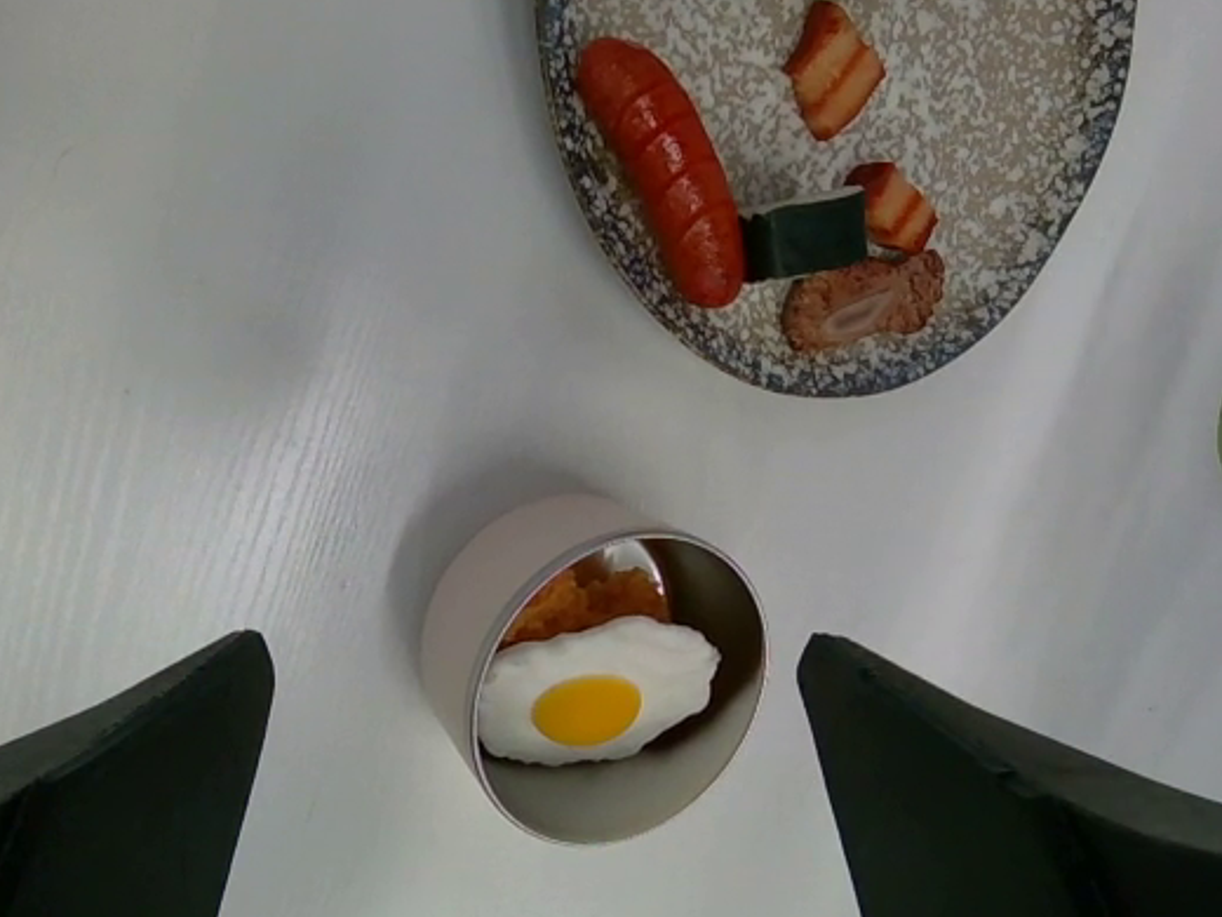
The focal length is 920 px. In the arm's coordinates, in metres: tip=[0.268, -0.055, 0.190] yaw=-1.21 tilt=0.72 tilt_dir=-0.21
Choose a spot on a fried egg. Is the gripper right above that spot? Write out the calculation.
Fried egg: at (588, 694)
Going straight down, the gripper lands at: (315, 456)
Gap right in the picture ≈ 0.080 m
Gap up in the picture ≈ -0.082 m
Picture right, in the arm's axes = (cos(yaw), sin(yaw)) = (cos(-1.21), sin(-1.21)) = (0.353, -0.936)
Picture up, in the arm's axes = (-sin(yaw), cos(yaw)) = (0.936, 0.353)
Move = gap right × picture right + gap up × picture up = 0.080 × (0.353, -0.936) + (-0.082) × (0.936, 0.353) = (-0.049, -0.104) m
New position = tip + move = (0.268, -0.055) + (-0.049, -0.104) = (0.219, -0.159) m
Length of the move = √((-0.049)² + (-0.104)²) = 0.115 m
Lined up (within 0.02 m)? 0.115 ≥ 0.02, so no
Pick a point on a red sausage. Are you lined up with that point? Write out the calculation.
Red sausage: at (630, 92)
Going straight down, the gripper lands at: (315, 456)
Gap right in the picture ≈ 0.094 m
Gap up in the picture ≈ 0.114 m
Picture right, in the arm's axes = (cos(yaw), sin(yaw)) = (cos(-1.21), sin(-1.21)) = (0.353, -0.936)
Picture up, in the arm's axes = (-sin(yaw), cos(yaw)) = (0.936, 0.353)
Move = gap right × picture right + gap up × picture up = 0.094 × (0.353, -0.936) + 0.114 × (0.936, 0.353) = (0.140, -0.048) m
New position = tip + move = (0.268, -0.055) + (0.140, -0.048) = (0.408, -0.103) m
Length of the move = √(0.140² + (-0.048)²) = 0.148 m
Lined up (within 0.02 m)? 0.148 ≥ 0.02, so no
